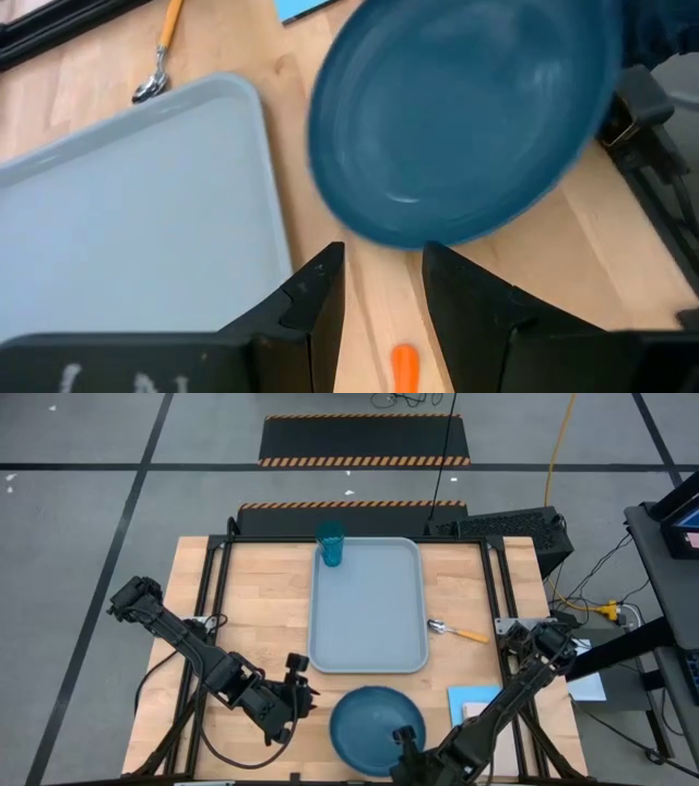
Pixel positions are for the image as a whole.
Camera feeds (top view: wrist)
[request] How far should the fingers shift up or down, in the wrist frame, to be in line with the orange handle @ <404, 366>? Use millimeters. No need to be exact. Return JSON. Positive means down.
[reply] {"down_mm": 161}
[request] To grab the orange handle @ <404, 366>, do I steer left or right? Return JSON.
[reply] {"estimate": "right"}
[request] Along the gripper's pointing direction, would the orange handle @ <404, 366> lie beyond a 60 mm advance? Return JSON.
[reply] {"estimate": true}
